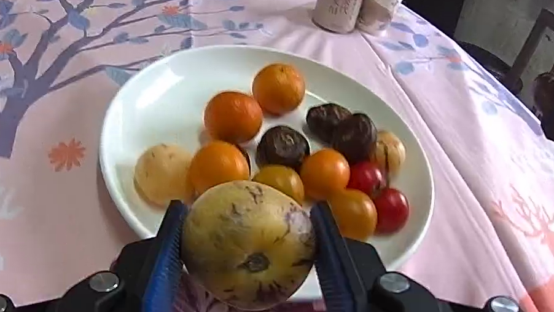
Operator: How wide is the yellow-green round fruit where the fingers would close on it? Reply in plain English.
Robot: The estimated width of the yellow-green round fruit is 1.5 in.
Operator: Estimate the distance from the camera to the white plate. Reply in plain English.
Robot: Looking through the camera, the white plate is about 12.3 in away.
